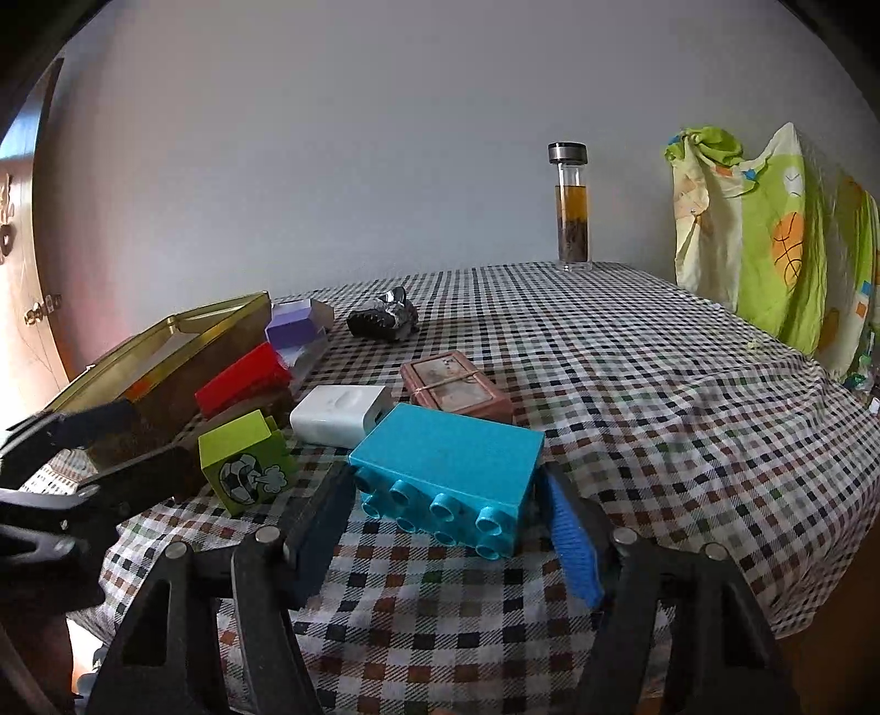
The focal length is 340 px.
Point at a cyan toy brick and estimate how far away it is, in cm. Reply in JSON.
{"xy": [454, 477], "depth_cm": 9.9}
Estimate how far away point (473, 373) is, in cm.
19.0
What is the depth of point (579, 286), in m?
0.407
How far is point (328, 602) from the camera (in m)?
0.092
